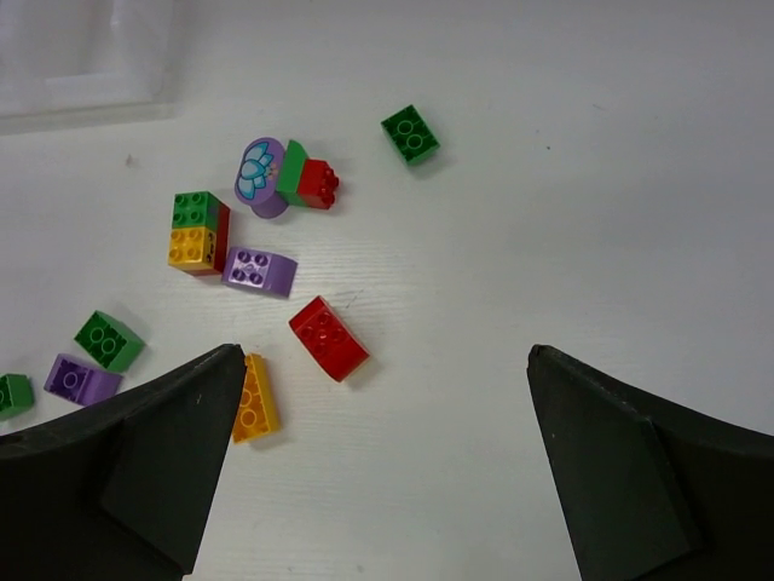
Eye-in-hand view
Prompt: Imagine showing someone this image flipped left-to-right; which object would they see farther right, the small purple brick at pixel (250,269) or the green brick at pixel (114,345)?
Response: the green brick

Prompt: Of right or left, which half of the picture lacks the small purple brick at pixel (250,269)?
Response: right

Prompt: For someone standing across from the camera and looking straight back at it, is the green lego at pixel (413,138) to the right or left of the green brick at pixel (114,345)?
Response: left

